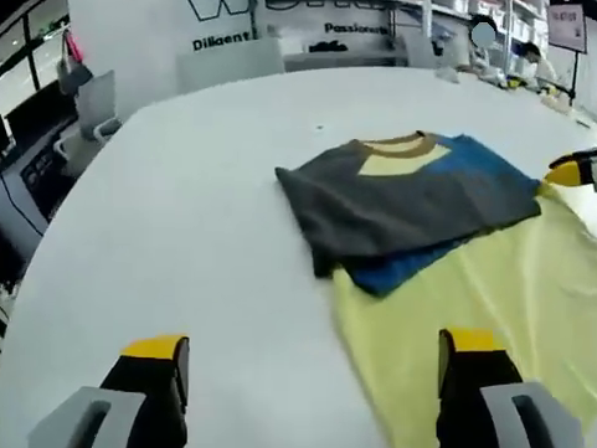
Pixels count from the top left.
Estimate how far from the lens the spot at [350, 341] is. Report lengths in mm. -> 157
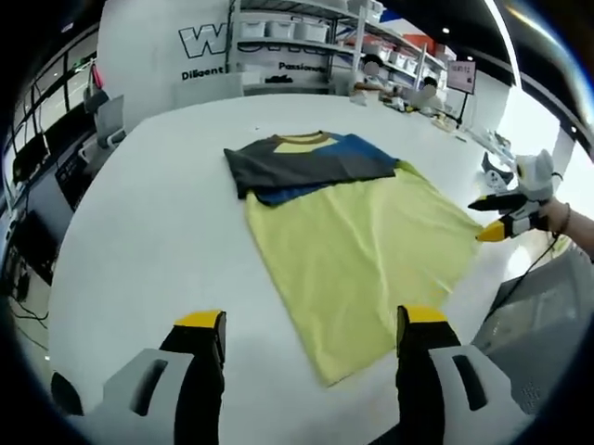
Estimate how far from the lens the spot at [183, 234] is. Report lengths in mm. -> 209
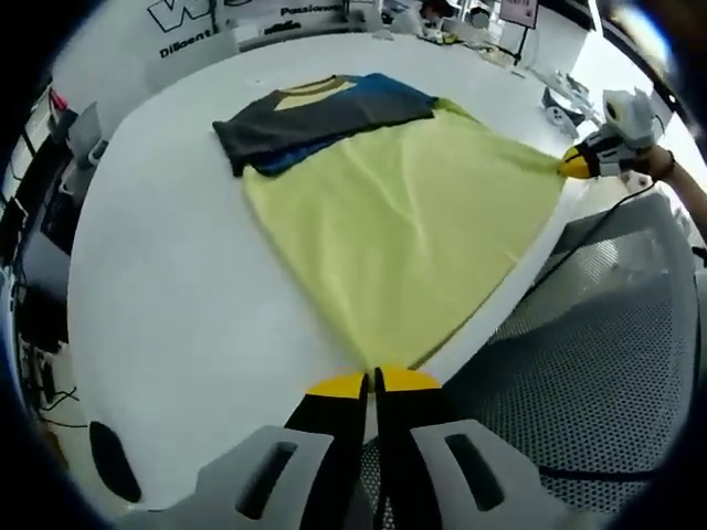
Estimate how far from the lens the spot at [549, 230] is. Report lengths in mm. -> 212
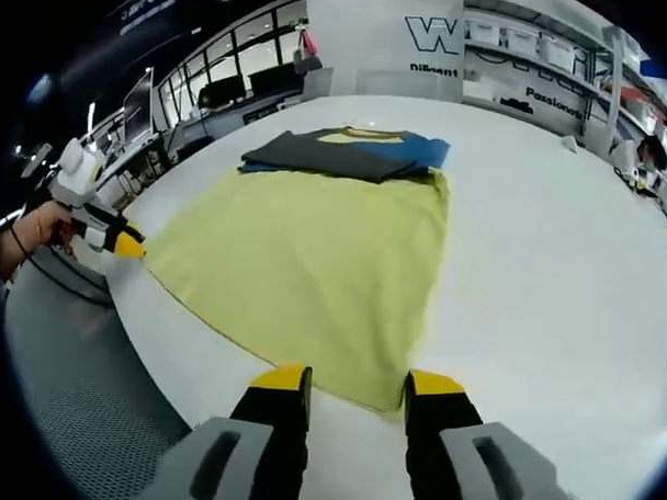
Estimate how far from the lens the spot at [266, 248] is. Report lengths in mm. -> 204
